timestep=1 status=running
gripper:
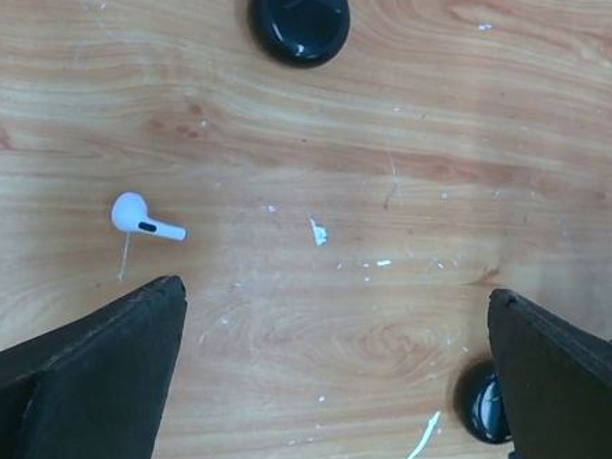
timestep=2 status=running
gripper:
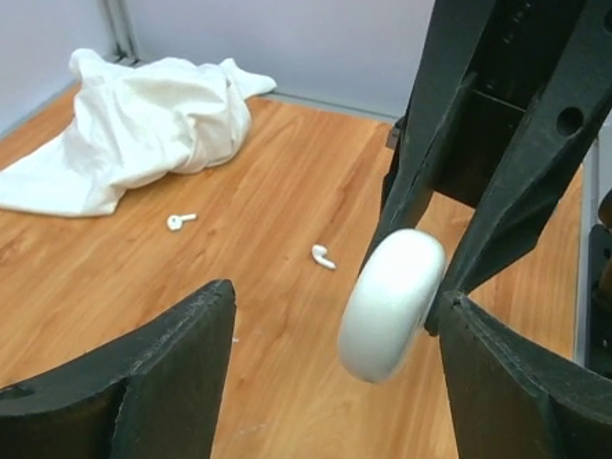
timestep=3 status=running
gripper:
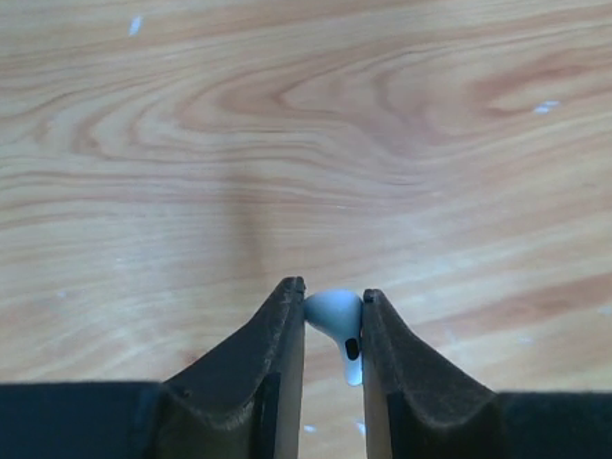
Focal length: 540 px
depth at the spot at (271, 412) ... 0.068 meters
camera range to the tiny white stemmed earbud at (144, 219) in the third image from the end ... 0.231 meters
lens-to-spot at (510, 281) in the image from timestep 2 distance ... 0.518 meters
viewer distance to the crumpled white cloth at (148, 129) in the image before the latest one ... 0.600 meters
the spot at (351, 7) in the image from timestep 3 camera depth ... 0.205 meters
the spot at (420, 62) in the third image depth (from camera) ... 0.211 meters
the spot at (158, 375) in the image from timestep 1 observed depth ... 0.133 meters
